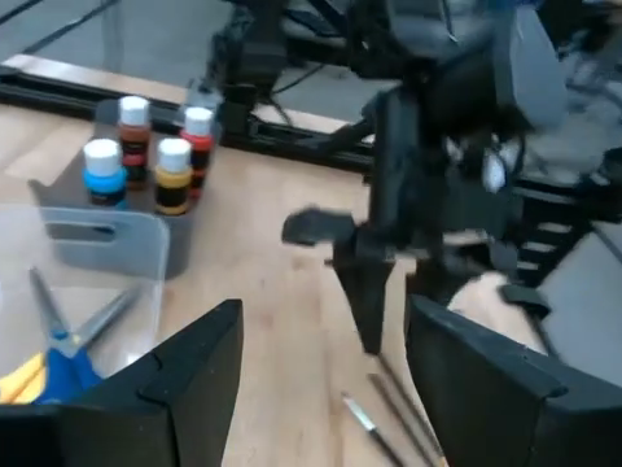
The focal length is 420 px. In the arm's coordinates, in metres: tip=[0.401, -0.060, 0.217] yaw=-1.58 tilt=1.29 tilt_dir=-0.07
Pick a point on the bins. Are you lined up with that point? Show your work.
Bins: pixel (143, 240)
Where the gripper would land if lowered vertically: below the picture
Error right in the picture: about -0.096 m
Error up in the picture: about 0.204 m
Picture right, in the arm's axes = (cos(yaw), sin(yaw)) = (cos(-1.58), sin(-1.58)) = (-0.009, -1.000)
Picture up, in the arm's axes = (-sin(yaw), cos(yaw)) = (1.000, -0.009)
Move = error right * picture right + error up * picture up = -0.096 * (-0.009, -1.000) + 0.204 * (1.000, -0.009) = (0.205, 0.094) m
New position = tip + move = (0.401, -0.060) + (0.205, 0.094) = (0.606, 0.034) m
Distance to move = sqrt(0.205^2 + 0.094^2) = 0.226 m
Lined up (within 0.02 m)? 0.226 >= 0.02, so no
